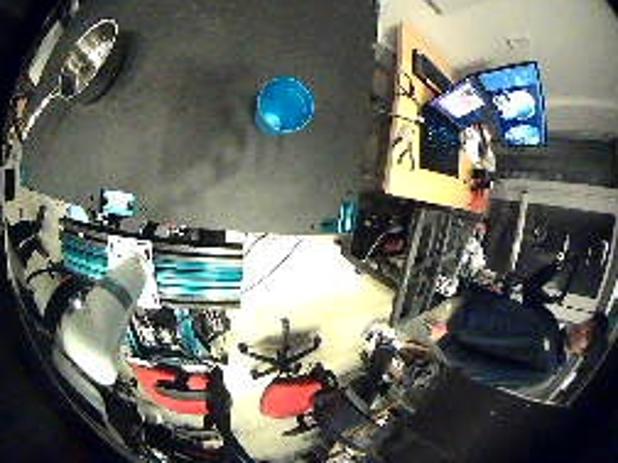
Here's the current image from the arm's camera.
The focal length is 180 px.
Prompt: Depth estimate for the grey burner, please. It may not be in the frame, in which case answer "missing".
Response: missing

Prompt: Does pixel (437, 133) lie farther from the camera than pixel (175, 302)? True or false?
Response: True.

Prompt: Depth to the wooden desk, please. It may not be in the frame, in which case answer "missing".
Response: Around 53 cm.

Prompt: Which one is less deep in the scene, pixel (315, 344) or pixel (410, 216)?
Response: Pixel (410, 216).

